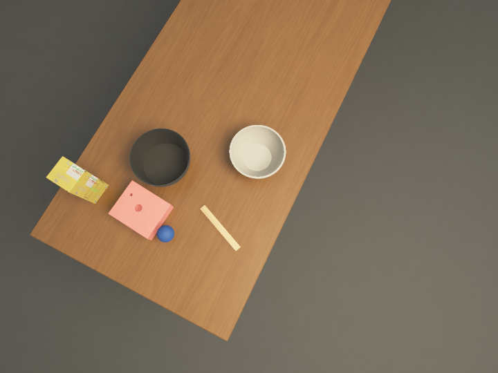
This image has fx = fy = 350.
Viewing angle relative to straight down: 13°
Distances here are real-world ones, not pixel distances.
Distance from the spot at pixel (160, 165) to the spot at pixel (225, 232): 24.7 centimeters
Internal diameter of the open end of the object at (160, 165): 14.6 centimeters
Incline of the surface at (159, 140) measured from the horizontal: 71°
